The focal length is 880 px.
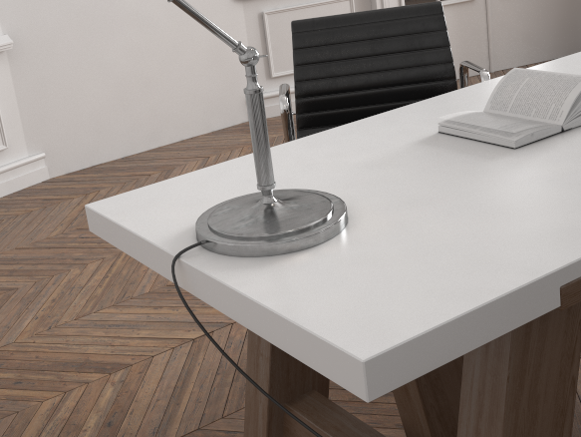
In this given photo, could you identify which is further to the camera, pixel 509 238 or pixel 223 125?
pixel 223 125

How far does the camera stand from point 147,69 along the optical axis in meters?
4.94

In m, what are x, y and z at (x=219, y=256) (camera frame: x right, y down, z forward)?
(-0.12, 0.06, 1.47)

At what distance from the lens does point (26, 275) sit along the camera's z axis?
3.48 metres

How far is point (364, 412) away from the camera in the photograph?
92.4 inches

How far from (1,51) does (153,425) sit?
8.95ft

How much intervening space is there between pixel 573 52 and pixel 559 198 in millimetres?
4822

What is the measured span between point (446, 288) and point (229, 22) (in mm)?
4158

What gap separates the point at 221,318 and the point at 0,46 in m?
2.25

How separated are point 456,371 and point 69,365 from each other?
1.37 m

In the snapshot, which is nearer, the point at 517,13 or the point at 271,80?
the point at 271,80

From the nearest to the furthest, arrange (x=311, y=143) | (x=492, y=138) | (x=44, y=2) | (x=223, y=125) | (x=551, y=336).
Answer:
(x=551, y=336) → (x=492, y=138) → (x=311, y=143) → (x=44, y=2) → (x=223, y=125)

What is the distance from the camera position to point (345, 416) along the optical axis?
195 cm

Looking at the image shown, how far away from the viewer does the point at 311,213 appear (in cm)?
152

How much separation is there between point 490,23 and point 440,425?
14.2 feet

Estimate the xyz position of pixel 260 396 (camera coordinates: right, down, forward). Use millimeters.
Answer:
(-69, 398, 2015)

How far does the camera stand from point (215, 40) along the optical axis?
16.9ft

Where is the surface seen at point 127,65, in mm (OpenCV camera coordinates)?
(-919, -860, 4863)

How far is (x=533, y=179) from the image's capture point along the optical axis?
164 centimetres

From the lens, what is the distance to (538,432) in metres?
1.48

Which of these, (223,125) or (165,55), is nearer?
(165,55)

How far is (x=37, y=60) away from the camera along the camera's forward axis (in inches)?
179

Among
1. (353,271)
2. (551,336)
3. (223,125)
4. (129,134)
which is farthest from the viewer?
(223,125)
